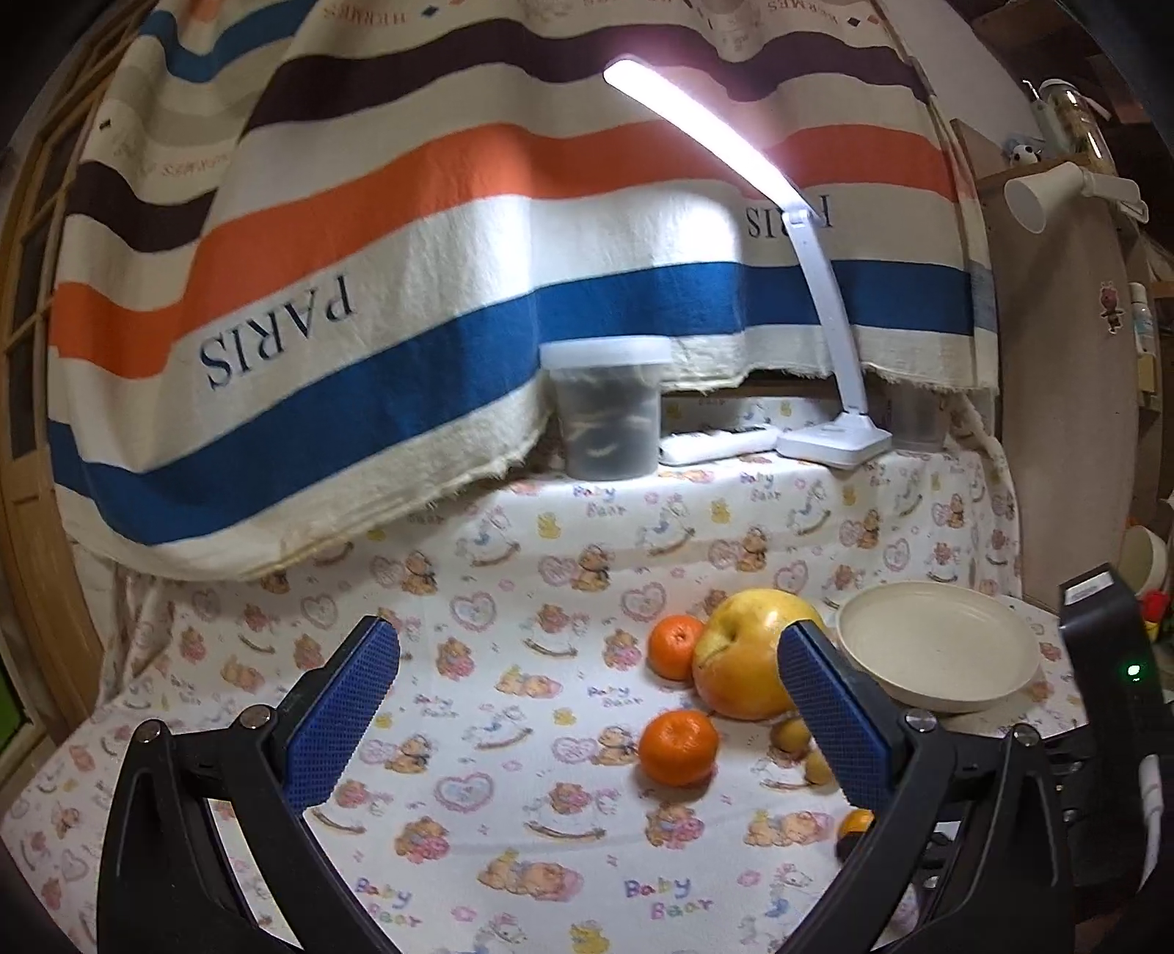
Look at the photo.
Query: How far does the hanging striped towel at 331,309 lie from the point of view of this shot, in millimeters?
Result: 250 mm
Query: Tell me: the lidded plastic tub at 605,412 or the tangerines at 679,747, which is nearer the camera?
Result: the tangerines
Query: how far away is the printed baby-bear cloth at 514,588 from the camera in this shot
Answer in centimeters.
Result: 33.2 cm
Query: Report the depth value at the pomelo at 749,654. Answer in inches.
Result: 9.2 in
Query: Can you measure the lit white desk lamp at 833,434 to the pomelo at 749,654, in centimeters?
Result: 23.9 cm
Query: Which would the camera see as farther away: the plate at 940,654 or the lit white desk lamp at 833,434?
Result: the lit white desk lamp
